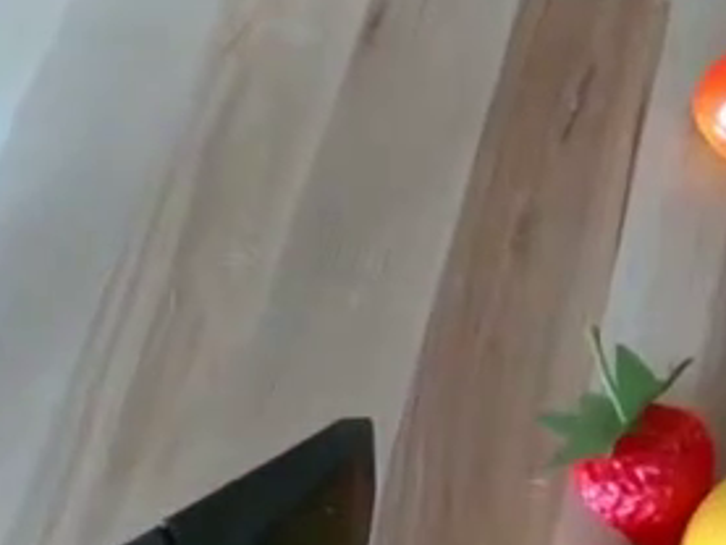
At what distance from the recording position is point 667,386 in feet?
0.591

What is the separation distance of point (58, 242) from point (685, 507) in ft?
0.584

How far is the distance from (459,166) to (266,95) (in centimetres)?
6.1

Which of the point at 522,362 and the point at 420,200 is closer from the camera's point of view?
the point at 522,362

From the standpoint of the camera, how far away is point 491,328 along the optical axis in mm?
215

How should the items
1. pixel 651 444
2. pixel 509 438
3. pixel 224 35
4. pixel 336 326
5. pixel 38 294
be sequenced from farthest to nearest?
pixel 224 35 → pixel 38 294 → pixel 336 326 → pixel 509 438 → pixel 651 444

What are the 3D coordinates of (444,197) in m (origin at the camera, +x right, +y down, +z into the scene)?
(0.023, -0.020, 0.232)

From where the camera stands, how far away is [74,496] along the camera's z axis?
0.221 m

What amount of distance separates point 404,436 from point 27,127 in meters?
0.143

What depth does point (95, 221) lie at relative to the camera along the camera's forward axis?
250 mm

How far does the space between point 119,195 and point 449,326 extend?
10.0 cm

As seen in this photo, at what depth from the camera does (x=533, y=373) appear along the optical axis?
20.9 cm

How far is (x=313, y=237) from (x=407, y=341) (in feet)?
0.131

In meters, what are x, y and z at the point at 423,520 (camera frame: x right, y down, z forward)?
(0.015, 0.059, 0.201)

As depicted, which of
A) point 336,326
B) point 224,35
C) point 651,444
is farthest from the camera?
point 224,35

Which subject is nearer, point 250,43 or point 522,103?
point 522,103

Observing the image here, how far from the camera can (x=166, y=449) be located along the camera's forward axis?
0.221 metres

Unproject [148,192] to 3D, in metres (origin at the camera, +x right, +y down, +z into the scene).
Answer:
(-0.057, -0.021, 0.250)

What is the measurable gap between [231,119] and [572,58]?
98 millimetres

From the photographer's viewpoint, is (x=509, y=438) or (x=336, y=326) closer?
(x=509, y=438)

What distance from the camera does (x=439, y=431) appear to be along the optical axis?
20.8cm

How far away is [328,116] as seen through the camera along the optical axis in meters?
0.248

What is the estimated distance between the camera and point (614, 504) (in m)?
0.173
